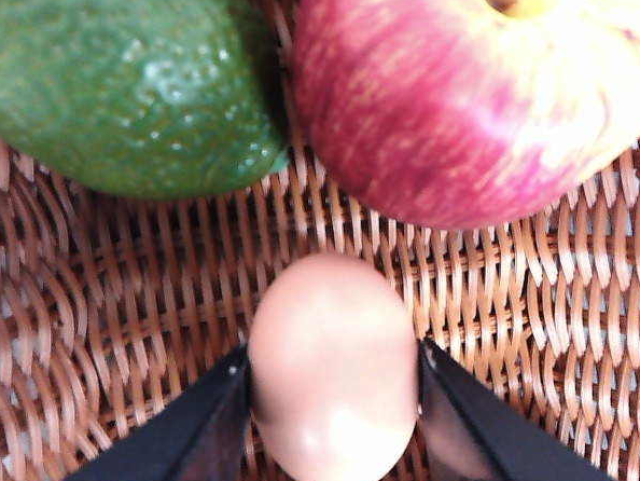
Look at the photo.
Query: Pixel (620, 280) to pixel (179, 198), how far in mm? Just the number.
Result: 111
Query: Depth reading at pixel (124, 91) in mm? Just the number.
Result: 82
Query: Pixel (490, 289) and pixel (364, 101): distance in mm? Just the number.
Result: 93
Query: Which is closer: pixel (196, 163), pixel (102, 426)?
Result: pixel (196, 163)
